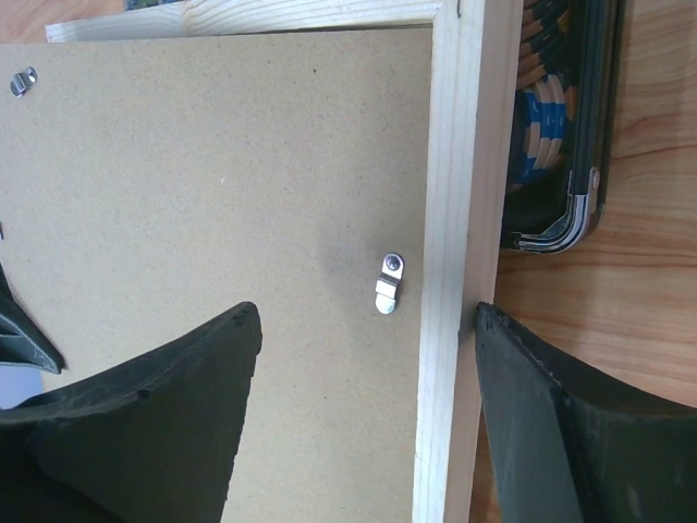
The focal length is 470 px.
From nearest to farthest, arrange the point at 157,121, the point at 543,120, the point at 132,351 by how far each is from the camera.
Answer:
the point at 543,120 < the point at 157,121 < the point at 132,351

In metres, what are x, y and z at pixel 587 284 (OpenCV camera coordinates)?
(0.090, 0.009, 0.169)

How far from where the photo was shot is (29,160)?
268mm

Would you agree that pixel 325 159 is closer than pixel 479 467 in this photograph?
Yes

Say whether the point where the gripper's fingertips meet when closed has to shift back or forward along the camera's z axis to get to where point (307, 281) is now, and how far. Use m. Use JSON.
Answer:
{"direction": "forward", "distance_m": 0.030}

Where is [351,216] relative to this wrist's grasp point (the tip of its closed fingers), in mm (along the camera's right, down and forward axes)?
(-3, -33, 10)

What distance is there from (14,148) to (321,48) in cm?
21.8

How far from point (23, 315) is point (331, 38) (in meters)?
0.307

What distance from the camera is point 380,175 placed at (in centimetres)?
14.9

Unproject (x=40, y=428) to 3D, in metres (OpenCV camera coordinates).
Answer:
(-0.037, 0.020, 0.059)

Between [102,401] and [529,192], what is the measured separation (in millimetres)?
128

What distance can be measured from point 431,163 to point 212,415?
0.288 feet

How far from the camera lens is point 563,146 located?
137 mm

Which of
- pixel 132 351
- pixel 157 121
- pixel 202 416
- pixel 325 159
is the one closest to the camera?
pixel 202 416

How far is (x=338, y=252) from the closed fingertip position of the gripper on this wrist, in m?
0.028

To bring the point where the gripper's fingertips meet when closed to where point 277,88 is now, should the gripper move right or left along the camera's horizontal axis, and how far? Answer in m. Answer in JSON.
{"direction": "left", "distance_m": 0.029}

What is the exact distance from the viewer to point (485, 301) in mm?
144

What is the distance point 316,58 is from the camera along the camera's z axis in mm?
150

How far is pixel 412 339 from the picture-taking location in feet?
0.524

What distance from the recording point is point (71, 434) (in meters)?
0.064

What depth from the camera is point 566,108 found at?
0.135 m

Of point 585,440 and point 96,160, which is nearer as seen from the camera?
point 585,440

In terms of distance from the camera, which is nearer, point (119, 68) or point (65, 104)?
point (119, 68)

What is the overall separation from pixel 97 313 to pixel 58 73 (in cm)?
13.2

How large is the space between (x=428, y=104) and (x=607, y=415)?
99 mm

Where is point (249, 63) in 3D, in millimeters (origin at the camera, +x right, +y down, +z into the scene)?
(-34, -70, 166)

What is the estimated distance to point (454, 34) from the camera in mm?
120
